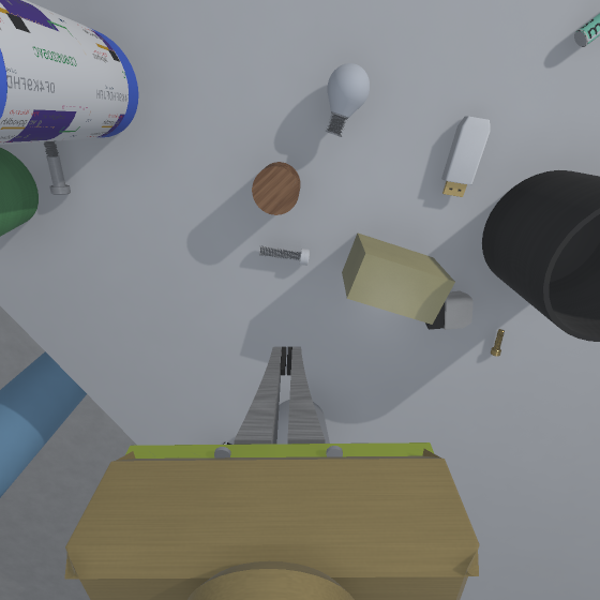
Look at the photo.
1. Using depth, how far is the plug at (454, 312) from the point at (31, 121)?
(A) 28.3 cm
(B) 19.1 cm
(A)
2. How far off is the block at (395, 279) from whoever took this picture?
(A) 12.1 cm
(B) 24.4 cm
(B)
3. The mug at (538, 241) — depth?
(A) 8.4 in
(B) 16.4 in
(A)
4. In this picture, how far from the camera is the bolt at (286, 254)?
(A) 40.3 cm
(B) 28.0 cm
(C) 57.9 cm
(B)
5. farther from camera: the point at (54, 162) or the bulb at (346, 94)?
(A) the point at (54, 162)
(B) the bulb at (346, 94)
(A)
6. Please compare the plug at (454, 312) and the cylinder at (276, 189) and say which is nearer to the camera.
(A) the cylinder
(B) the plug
(A)
